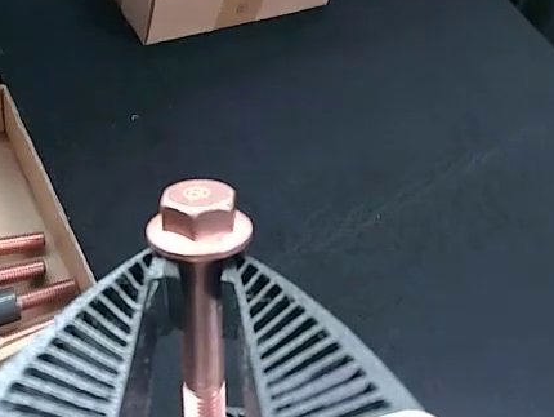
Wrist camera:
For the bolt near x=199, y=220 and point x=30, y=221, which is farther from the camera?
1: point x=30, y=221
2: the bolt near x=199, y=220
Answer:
1
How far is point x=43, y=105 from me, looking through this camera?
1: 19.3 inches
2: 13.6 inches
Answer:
2
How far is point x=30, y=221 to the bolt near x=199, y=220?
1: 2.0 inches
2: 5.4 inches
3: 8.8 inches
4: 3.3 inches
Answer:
3
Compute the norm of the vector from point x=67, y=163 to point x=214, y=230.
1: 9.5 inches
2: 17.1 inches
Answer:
1
